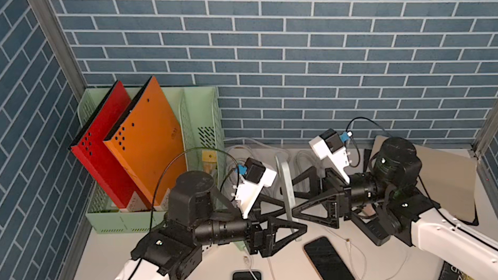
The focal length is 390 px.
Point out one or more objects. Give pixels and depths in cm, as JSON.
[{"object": "phone in pink case", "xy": [334, 272], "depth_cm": 95.2}, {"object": "mint green file rack", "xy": [92, 99], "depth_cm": 100.3}, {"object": "orange file folder", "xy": [138, 136], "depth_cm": 85.9}, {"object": "red file folder", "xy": [89, 144], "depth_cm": 84.2}]
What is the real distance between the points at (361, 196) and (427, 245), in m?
0.13
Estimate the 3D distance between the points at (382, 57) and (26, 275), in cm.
100.3
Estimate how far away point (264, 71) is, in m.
1.06
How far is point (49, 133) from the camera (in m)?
0.96
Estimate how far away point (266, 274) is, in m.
0.96
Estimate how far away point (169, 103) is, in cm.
103.4
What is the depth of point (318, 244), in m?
1.00
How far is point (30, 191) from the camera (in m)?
0.88
